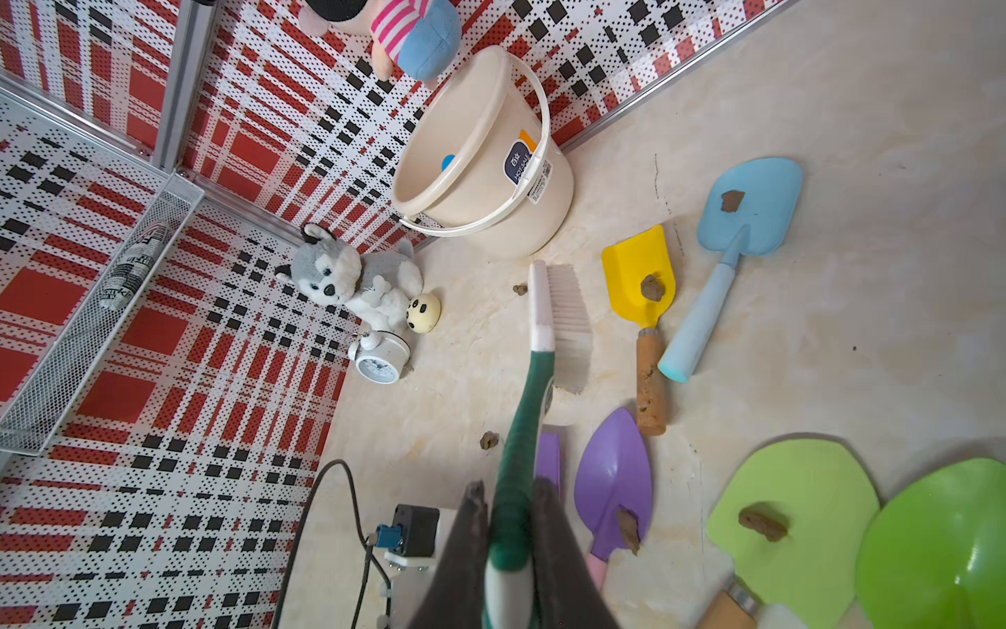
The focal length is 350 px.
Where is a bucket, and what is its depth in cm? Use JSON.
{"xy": [483, 173], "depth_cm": 38.1}
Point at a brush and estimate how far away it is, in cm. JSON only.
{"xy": [560, 324], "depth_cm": 15.9}
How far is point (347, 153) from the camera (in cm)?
66.5
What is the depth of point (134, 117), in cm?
61.6
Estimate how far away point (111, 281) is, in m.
0.560
